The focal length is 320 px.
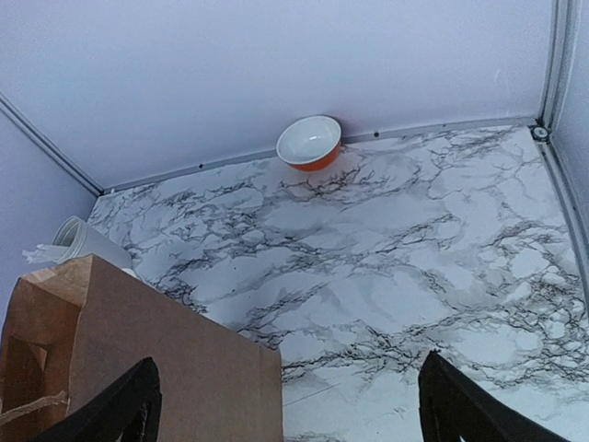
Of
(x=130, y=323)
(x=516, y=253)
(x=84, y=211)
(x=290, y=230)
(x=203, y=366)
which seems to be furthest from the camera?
(x=84, y=211)

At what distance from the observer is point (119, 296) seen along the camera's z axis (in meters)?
0.176

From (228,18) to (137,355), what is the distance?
47.0cm

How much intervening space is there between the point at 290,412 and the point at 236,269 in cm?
24.6

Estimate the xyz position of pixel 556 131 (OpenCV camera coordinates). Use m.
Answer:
(0.493, -0.159, 0.420)

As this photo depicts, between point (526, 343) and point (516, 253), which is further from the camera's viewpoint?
point (516, 253)

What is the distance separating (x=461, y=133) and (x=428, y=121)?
69 millimetres

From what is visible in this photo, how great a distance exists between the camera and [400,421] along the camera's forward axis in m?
0.301

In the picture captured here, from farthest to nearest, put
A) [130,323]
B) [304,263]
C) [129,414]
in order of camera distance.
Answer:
[304,263], [130,323], [129,414]

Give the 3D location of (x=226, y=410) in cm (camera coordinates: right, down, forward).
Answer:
(-5.4, 17.1, 24.4)

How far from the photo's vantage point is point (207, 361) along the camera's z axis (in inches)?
9.53

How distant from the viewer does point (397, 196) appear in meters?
0.472

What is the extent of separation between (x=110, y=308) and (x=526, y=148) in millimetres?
590

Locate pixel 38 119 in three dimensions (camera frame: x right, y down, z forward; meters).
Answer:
(-0.682, -0.271, 0.656)

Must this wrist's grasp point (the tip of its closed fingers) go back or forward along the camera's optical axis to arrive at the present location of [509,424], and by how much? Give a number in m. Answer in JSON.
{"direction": "back", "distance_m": 0.044}

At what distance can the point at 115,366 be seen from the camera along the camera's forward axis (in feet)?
0.503

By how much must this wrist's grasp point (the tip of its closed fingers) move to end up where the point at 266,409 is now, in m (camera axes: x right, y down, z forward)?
(-0.025, 0.167, 0.225)

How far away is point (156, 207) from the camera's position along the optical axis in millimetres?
704

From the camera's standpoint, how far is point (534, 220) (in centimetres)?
35.6

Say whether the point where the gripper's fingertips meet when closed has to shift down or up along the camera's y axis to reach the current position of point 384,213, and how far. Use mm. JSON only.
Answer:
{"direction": "up", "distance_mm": 59}

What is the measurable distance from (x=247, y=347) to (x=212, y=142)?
483 millimetres

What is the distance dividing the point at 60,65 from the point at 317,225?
637 mm

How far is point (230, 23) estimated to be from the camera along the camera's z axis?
1.414 feet

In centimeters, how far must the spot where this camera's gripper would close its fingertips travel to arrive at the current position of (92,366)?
12.0

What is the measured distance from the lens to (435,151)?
48.8 centimetres

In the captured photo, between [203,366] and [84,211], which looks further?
[84,211]

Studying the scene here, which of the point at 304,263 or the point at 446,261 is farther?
the point at 304,263
